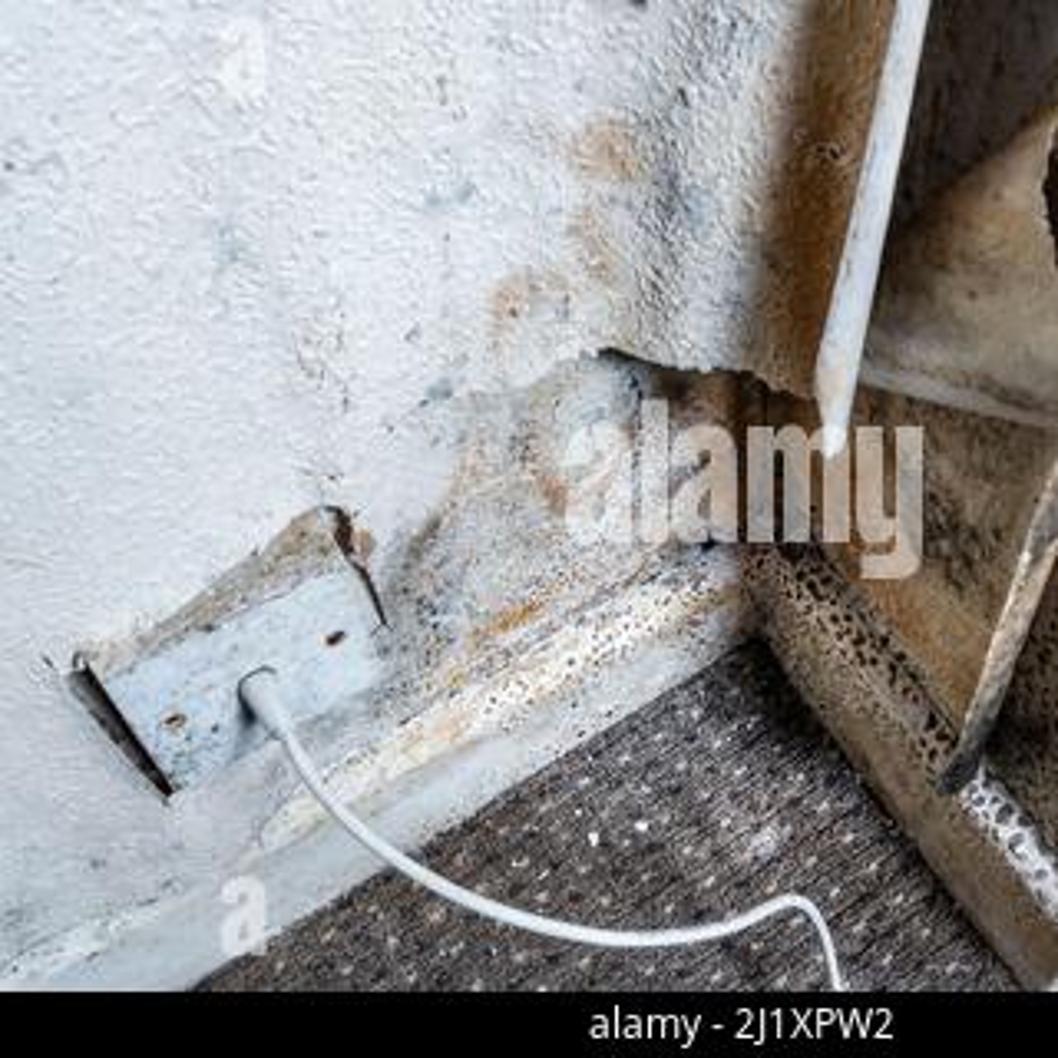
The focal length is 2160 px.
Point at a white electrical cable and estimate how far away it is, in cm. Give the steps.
Location: (490, 907)
Edge pixels: (239, 695), (841, 986)
Apparent size = √((841 - 239)² + (986 - 695)²) = 669 px
Physical size ≈ 31.0 cm
Depth = focal length × physical size / apparent size = 2160 × 31.0 / 669 = 100.1 cm
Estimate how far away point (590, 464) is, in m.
1.09
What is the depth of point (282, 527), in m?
0.96
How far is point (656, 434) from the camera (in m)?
1.11
